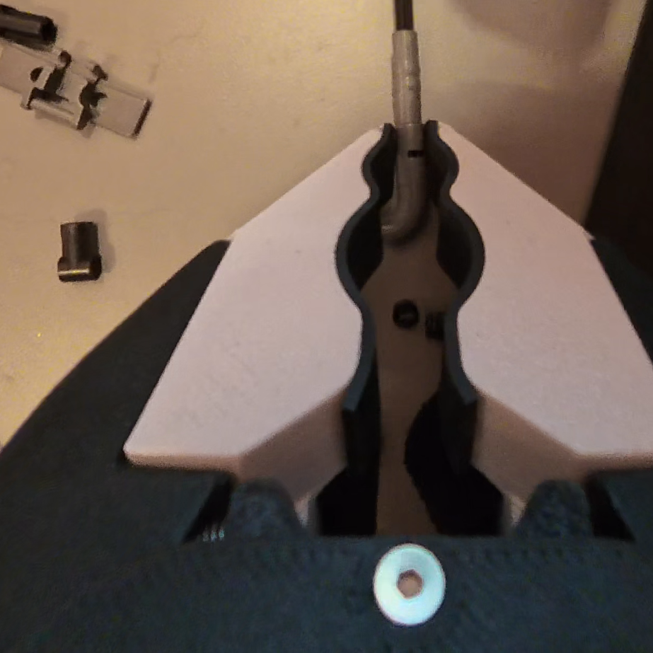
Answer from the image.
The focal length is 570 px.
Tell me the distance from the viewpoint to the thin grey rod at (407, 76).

5.5 inches

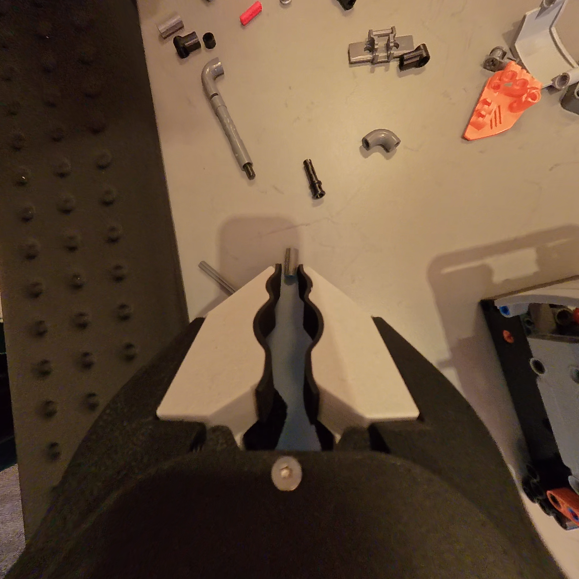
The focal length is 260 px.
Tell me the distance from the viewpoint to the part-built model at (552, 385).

4.1 inches

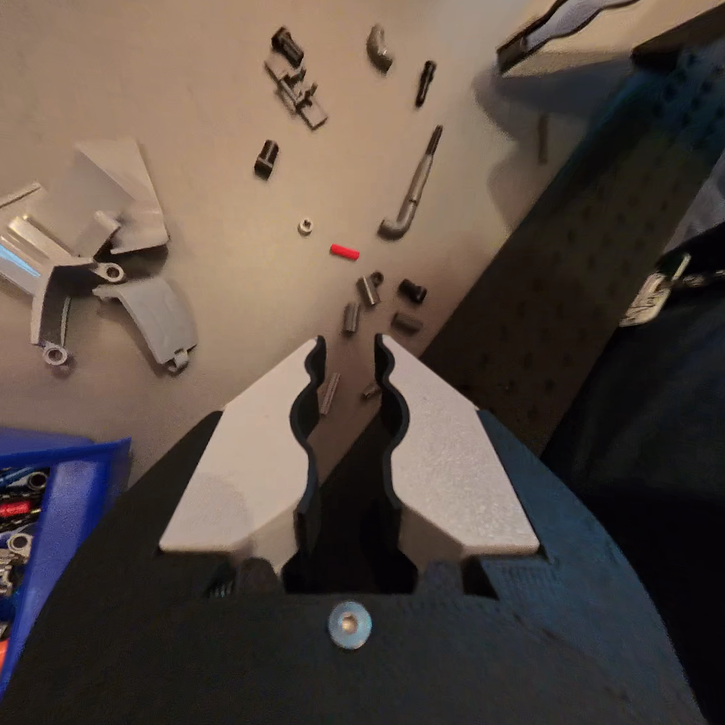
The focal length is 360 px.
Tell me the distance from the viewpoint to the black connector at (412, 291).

8.2 inches

